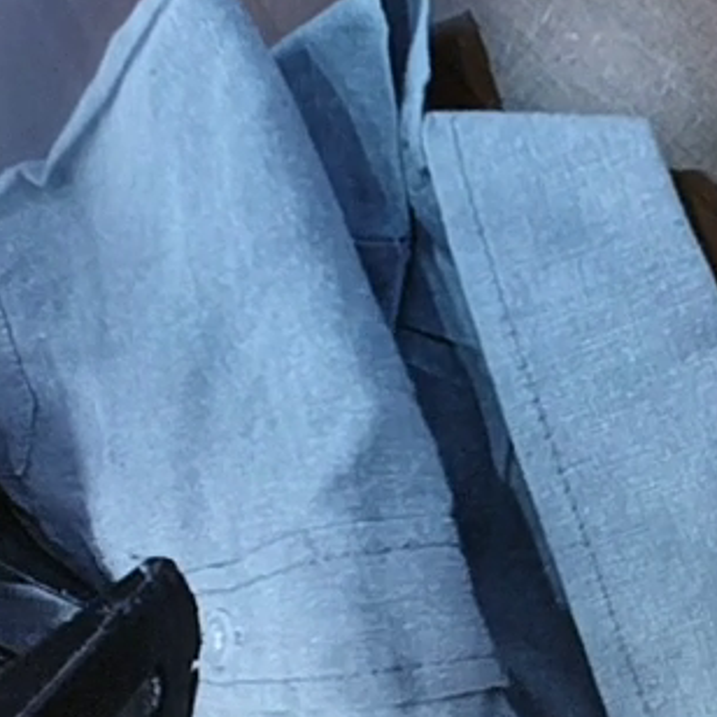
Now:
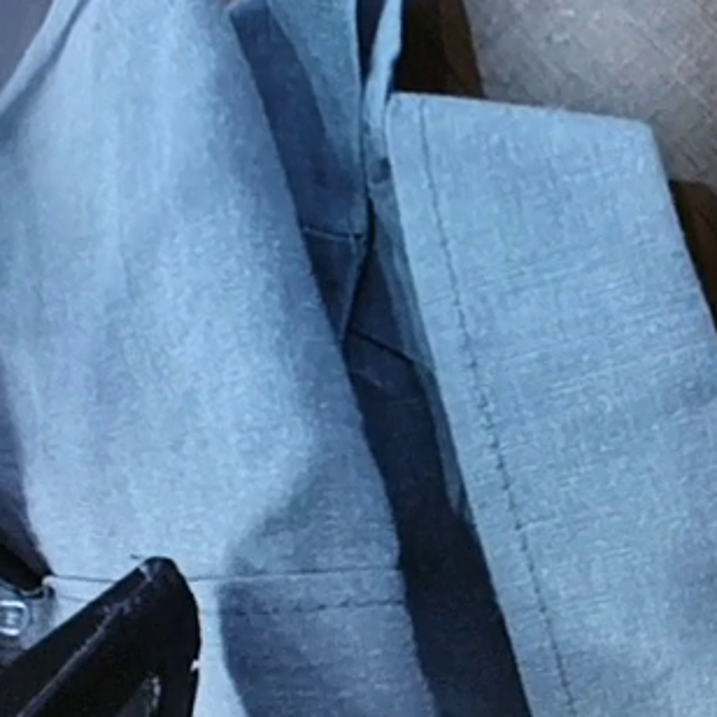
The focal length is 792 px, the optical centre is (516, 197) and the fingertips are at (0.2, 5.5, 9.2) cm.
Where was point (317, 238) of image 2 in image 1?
[365, 246]
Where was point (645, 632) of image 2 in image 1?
[679, 557]
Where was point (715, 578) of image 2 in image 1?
out of view
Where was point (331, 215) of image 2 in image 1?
[376, 225]
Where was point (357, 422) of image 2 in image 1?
[410, 390]
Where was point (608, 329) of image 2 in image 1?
[626, 290]
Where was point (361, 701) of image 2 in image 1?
[425, 631]
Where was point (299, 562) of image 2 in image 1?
[365, 512]
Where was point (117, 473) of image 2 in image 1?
[188, 467]
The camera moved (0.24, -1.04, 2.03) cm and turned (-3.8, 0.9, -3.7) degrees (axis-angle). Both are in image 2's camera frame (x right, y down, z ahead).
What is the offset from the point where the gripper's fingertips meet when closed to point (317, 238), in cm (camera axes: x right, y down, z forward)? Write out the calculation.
Same point in image 1: (365, 246)
Lens distortion: small
Corrected for the turn = (365, 246) rotated by (3.8, -0.9, 3.7) degrees = (351, 183)
Shift in y = 183 - 238 = -55 px
Pixels from centre = 183 - 197 = -14 px
Depth = (focal length * move down - pixels from centre * move ahead) / shift = (792 * (-1.04) - (-14) * 2.03) / (-55) = (-823.68 - (-28.42)) / (-55) = -795.26 / (-55) = 14.5 cm
Right of the camera = (x - centre x) * depth / focal length = (317 - 516) * 14.5 / 792 = -3.6 cm
Down from the camera = (y - centre y) * depth / focal length = (238 - 197) * 14.5 / 792 = 0.8 cm
Offset = (right, down, depth) - fingertips = (-3.6, 0.8, 14.5) - (0.2, 5.5, 9.2) = (-3.8, -4.7, 5.3) cm
Between the fingers? no
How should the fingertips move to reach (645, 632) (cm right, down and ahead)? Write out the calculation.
Same point in image 1: (679, 557)
Lens distortion: too large to triangulate
Depth by eye ~ 9.9 cm
Right of the camera ~ 1.8 cm
Down from the camera ~ 6.1 cm
Offset = (right, down, depth) - fingertips = (1.8, 6.1, 9.9) - (0.2, 5.5, 9.2) = (1.6, 0.6, 0.7) cm
Between the fingers? yes
